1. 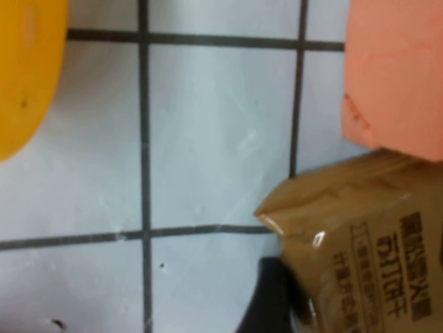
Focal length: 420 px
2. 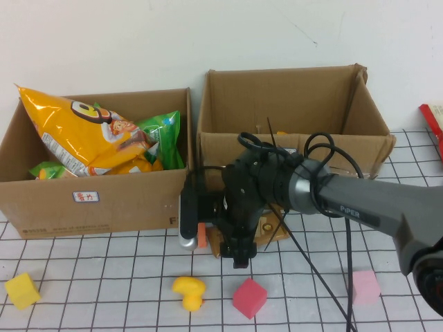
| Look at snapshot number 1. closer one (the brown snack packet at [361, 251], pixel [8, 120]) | pixel [8, 120] |
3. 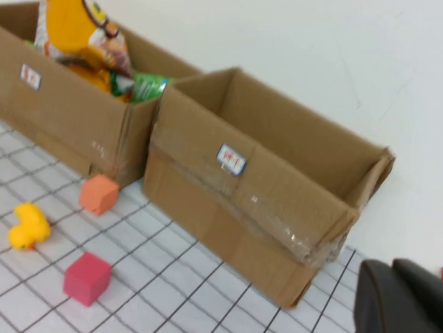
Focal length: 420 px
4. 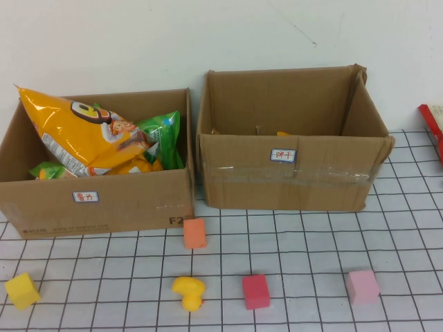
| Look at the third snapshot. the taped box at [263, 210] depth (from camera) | 50 cm |
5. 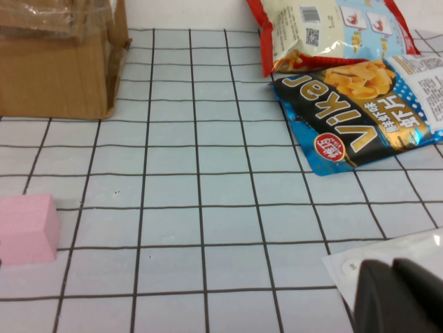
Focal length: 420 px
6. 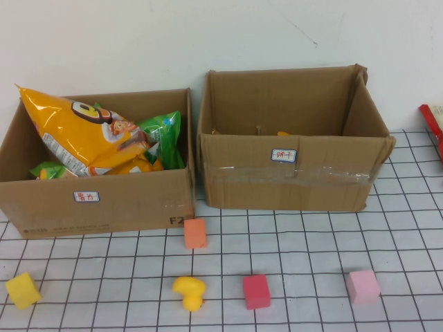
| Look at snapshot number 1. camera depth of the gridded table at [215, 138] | 11 cm |
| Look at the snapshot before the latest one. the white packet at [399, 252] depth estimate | 35 cm |
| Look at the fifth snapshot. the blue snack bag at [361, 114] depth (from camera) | 43 cm |
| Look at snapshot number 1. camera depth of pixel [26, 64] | 7 cm |
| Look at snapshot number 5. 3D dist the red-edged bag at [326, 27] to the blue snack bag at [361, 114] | 13 cm |
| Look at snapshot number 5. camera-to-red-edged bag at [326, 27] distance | 50 cm |
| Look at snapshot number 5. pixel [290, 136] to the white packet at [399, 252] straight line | 16 cm |
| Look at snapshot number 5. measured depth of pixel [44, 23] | 35 cm |
